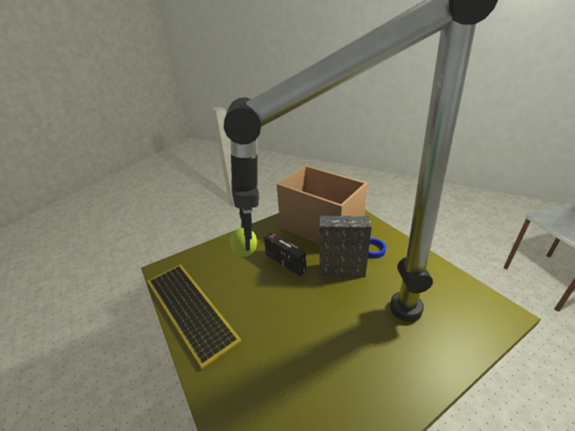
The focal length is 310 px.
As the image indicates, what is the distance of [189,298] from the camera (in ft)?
3.454

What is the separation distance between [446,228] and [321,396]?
2254mm

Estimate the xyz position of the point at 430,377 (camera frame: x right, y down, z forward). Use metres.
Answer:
(0.373, 0.421, 0.810)

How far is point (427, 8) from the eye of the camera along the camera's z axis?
1.691 ft

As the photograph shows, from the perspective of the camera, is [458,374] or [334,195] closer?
[458,374]

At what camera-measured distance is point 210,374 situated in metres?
0.849

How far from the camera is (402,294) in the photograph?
0.934 m

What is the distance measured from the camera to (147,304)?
2124mm

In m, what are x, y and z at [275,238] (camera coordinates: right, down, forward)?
(-0.045, 0.085, 1.172)

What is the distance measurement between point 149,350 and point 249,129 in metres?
1.730

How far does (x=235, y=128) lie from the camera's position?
2.001ft

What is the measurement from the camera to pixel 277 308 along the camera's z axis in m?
1.019

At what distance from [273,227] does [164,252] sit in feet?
5.044

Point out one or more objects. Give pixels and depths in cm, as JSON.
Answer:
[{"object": "box", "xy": [344, 246], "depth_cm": 103.6}, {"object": "keyboard", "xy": [194, 316], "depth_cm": 99.1}]

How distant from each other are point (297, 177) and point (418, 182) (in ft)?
2.223

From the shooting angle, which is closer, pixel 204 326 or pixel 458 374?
pixel 458 374

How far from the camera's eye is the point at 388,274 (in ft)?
3.654

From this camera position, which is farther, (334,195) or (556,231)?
(556,231)
